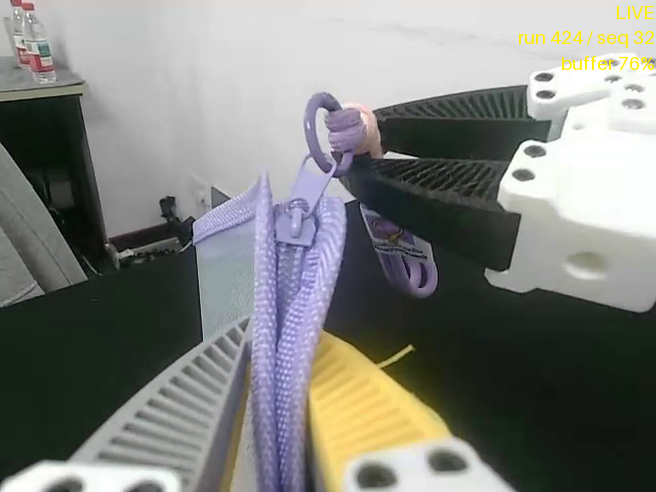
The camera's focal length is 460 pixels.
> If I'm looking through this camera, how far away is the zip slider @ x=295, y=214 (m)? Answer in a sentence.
That's 0.12 m.
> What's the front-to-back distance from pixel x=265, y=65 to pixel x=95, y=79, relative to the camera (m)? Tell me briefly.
Around 0.43 m, I think.
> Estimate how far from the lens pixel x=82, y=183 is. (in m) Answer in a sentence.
Its depth is about 1.59 m.
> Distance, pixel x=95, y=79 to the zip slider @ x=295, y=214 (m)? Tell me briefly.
Best guess: 1.69 m.
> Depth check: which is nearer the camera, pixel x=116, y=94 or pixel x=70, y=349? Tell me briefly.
Pixel x=70, y=349, by the look of it.
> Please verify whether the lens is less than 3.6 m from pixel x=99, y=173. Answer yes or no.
yes
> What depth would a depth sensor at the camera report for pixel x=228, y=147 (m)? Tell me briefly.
Around 1.40 m.
